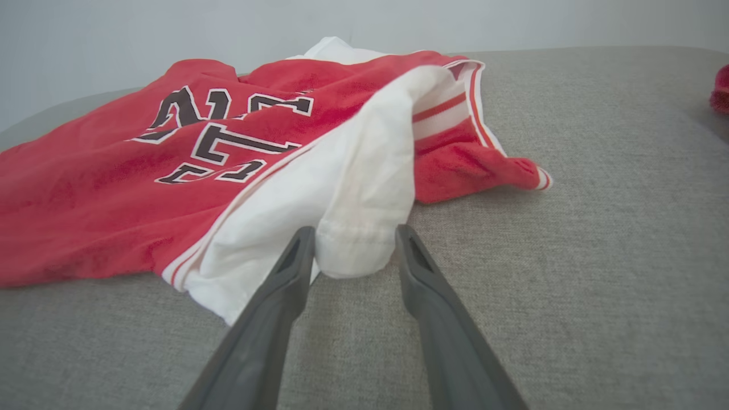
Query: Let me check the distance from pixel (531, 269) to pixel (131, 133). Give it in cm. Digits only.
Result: 30.0
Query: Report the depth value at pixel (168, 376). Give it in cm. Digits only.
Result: 11.3
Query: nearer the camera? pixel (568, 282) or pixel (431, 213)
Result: pixel (568, 282)
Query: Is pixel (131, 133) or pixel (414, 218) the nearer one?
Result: pixel (414, 218)
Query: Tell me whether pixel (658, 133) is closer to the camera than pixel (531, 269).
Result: no
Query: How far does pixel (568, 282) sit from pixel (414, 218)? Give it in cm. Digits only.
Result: 7.1
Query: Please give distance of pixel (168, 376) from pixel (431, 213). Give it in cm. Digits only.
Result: 13.9
